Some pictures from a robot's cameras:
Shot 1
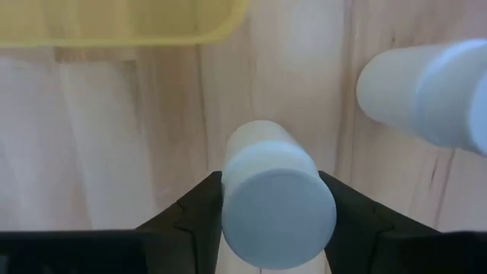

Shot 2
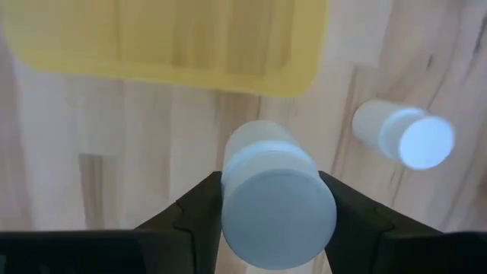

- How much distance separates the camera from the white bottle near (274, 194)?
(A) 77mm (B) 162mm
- A
